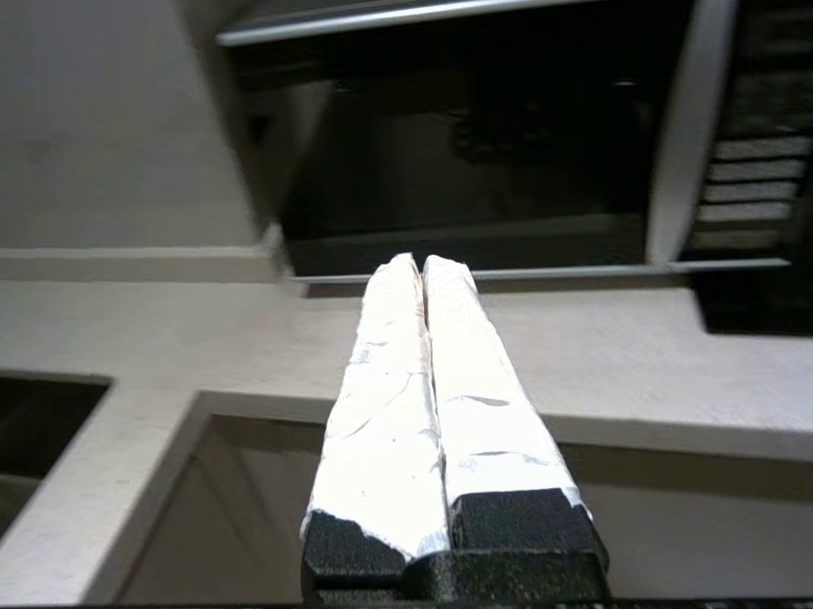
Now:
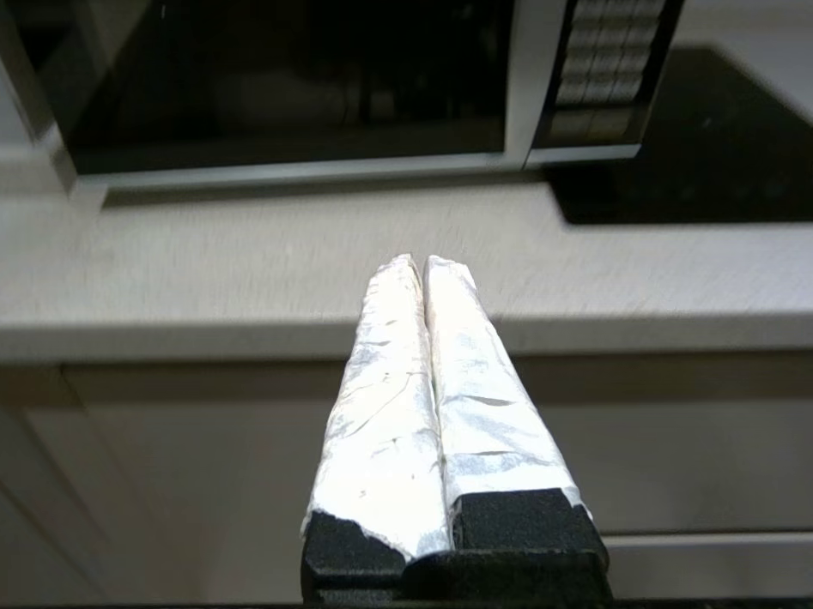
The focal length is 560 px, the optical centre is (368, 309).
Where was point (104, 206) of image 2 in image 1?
[307, 295]
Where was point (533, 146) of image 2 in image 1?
[677, 255]
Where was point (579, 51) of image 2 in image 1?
[722, 181]
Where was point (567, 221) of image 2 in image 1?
[709, 328]
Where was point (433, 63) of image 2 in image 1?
[582, 193]
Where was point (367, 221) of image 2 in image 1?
[520, 318]
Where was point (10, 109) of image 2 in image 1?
[245, 221]
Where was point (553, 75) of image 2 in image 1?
[696, 200]
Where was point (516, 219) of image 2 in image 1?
[658, 322]
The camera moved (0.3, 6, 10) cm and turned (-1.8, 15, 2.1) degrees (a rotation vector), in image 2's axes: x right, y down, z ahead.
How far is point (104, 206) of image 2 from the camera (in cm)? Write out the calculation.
Match in image 1: (307, 295)
Lens distortion: small
With the camera's turn undone = (307, 295) rotated by (1.8, -15, -2.1) degrees = (150, 281)
Parallax in y = 281 − 206 = 75 px
Pixels from centre = 281 − 309 = -28 px
Depth = (focal length × move down − pixels from centre × move ahead) / parallax = (560 × 6 − (-28) × 10) / 75 = (3360 − (-280)) / 75 = 3640 / 75 = 48.5 cm
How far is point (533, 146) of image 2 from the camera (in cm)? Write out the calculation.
Match in image 1: (677, 255)
Lens distortion: small
With the camera's turn undone = (677, 255) rotated by (1.8, -15, -2.1) degrees = (505, 236)
Parallax in y = 236 − 146 = 90 px
Pixels from centre = 236 − 309 = -73 px
Depth = (focal length × move down − pixels from centre × move ahead) / parallax = (560 × 6 − (-73) × 10) / 90 = (3360 − (-730)) / 90 = 4090 / 90 = 45.4 cm
